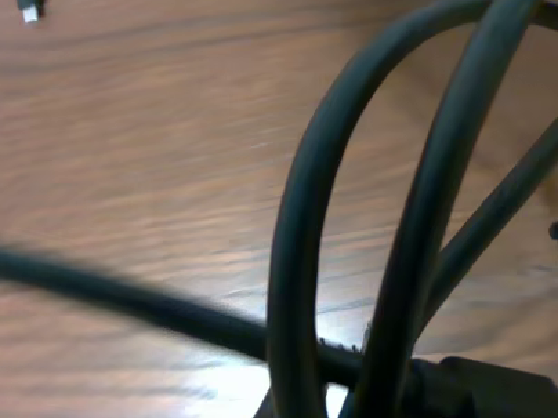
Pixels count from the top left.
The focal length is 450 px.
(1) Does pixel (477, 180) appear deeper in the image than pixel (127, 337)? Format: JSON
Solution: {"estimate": false}
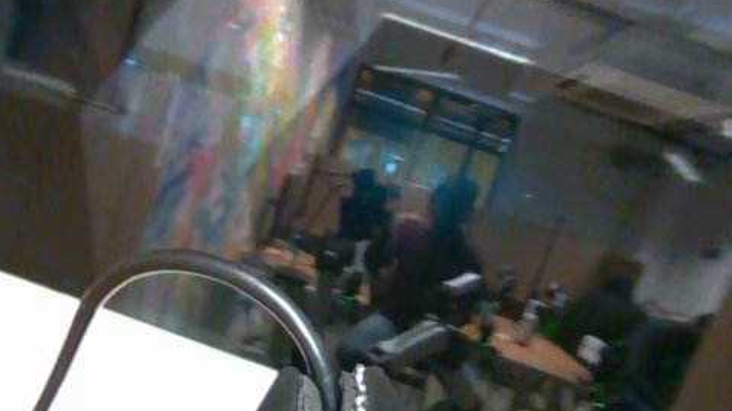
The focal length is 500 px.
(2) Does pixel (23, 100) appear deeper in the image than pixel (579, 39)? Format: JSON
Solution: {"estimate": false}
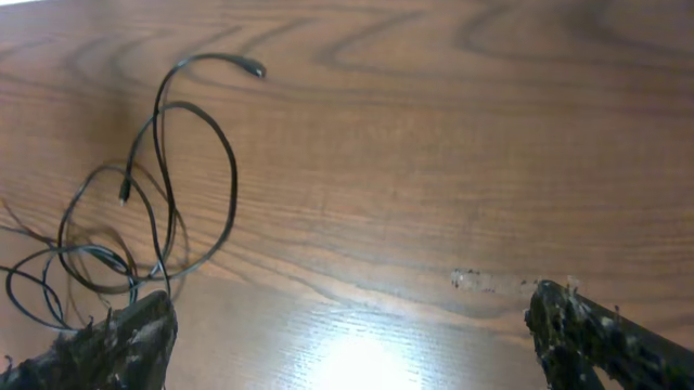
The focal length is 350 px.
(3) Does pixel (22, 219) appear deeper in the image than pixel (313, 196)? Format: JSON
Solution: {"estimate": true}
